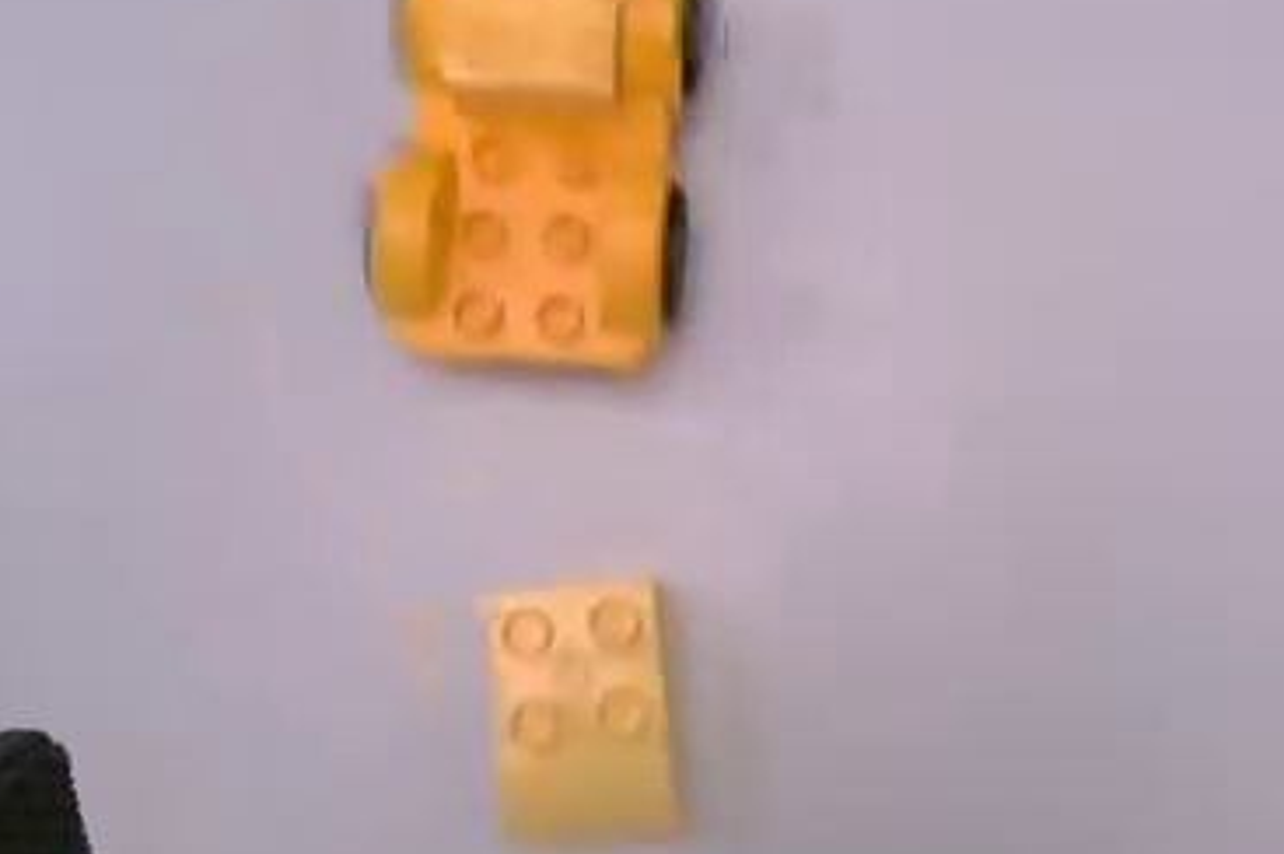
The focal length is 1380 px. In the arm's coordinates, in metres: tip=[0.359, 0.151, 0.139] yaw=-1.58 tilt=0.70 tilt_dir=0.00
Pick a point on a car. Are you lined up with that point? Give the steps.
Car: pixel (540, 159)
Going straight down, the gripper lands at: (749, 701)
Offset right in the image ≈ -0.040 m
Offset up in the image ≈ 0.105 m
Image right, in the arm's axes = (cos(yaw), sin(yaw)) = (cos(-1.58), sin(-1.58)) = (-0.009, -1.000)
Image up, in the arm's axes = (-sin(yaw), cos(yaw)) = (1.000, -0.009)
Move = offset right × image right + offset up × image up = -0.040 × (-0.009, -1.000) + 0.105 × (1.000, -0.009) = (0.105, 0.039) m
New position = tip + move = (0.359, 0.151) + (0.105, 0.039) = (0.464, 0.190) m
Length of the move = √(0.105² + 0.039²) = 0.112 m
Lined up (within 0.02 m)? 0.112 ≥ 0.02, so no
